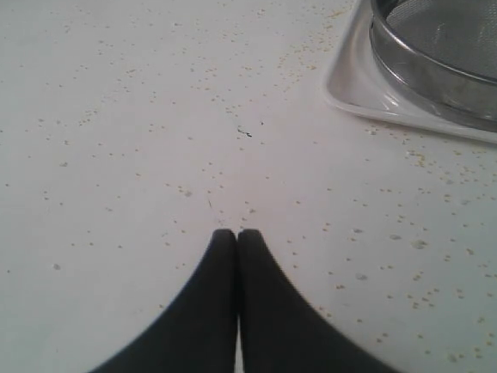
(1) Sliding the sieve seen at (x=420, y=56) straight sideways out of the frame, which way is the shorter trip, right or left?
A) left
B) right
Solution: B
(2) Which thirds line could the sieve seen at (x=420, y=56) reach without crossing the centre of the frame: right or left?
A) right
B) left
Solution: A
